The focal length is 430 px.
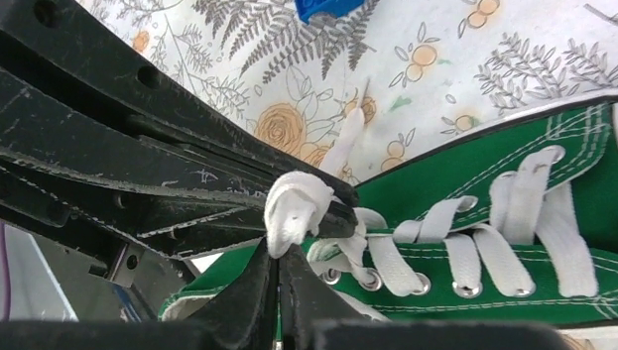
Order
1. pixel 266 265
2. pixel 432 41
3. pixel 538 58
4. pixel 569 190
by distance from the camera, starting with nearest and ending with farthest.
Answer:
pixel 266 265, pixel 569 190, pixel 538 58, pixel 432 41

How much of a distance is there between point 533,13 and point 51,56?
204 mm

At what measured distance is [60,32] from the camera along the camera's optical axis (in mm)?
119

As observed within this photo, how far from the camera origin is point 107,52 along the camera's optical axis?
0.417ft

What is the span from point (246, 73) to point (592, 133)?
208mm

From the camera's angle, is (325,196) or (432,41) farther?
(432,41)

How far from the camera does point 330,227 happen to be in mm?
147

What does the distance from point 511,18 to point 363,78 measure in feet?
0.256

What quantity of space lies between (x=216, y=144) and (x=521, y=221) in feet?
0.353

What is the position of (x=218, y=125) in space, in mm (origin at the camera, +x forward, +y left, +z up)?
(138, 29, 16)

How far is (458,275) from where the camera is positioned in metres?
0.154

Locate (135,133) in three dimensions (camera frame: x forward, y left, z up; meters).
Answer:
(0.133, 0.055, 0.013)

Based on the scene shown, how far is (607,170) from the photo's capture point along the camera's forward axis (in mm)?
152

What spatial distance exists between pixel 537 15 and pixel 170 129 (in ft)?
0.582

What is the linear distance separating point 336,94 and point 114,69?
0.152 m

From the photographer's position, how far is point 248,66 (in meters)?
0.297

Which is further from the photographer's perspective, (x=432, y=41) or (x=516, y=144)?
(x=432, y=41)

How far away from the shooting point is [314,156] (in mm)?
262

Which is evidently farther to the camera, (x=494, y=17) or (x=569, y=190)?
(x=494, y=17)

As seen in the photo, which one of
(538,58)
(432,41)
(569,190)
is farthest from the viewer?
(432,41)

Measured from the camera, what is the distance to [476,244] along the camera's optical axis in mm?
155

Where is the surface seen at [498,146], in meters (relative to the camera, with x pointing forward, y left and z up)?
(0.182, -0.078, 0.012)

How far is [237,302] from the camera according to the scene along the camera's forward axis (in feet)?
0.282
